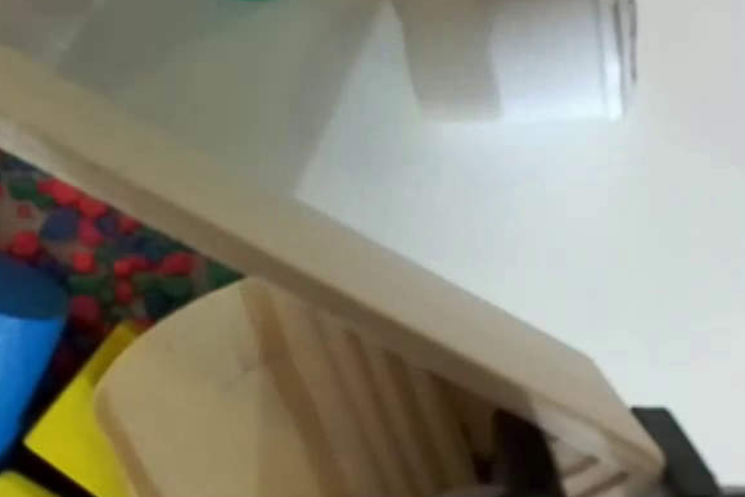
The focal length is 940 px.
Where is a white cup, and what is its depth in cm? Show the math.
Location: (513, 0)
Opposite edges: (403, 23), (634, 17)
Size in the image = sqrt((634 - 403)^2 + (23 - 17)^2) = 231 px
Actual size ≈ 4.7 cm
Distance = focal length * actual size / size in the image = 940 * 4.7 / 231 = 19.1 cm
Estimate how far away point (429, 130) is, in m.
0.237
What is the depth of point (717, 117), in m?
0.236
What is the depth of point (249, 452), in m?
0.181
